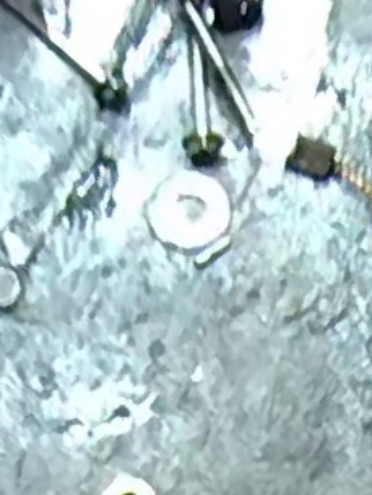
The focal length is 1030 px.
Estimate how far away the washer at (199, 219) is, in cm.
26.9
